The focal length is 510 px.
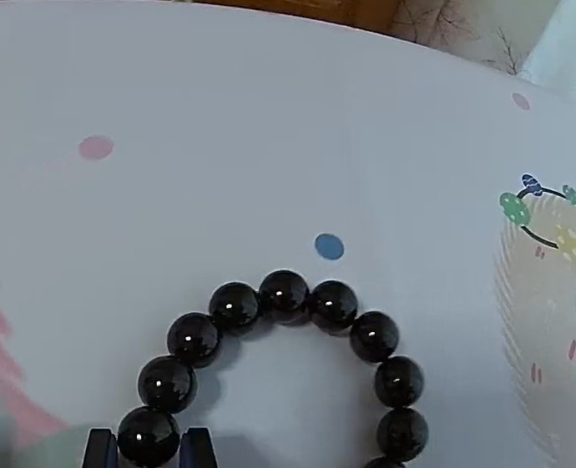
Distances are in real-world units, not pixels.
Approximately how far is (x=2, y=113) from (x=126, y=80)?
0.05m

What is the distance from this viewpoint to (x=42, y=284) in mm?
144

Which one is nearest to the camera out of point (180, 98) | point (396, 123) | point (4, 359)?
point (4, 359)

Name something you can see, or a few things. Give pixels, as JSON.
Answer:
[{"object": "black bead bracelet", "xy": [309, 384]}]

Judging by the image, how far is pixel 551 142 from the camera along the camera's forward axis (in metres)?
0.26

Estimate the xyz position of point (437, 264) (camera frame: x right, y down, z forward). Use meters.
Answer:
(0.056, 0.009, 0.187)

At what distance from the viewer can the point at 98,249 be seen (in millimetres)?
155

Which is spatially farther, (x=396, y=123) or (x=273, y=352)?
(x=396, y=123)

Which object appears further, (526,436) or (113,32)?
(113,32)

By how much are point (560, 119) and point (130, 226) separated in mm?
264

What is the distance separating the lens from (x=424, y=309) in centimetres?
17.4

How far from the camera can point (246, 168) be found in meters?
0.19

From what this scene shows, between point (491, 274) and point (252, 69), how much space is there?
0.13m

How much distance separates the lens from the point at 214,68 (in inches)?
8.65

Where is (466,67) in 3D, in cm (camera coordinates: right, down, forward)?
(10.8, -9.8, 27.8)

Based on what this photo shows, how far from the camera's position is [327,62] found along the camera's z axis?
0.24 metres

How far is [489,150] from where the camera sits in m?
0.24

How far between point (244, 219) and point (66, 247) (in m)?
0.06
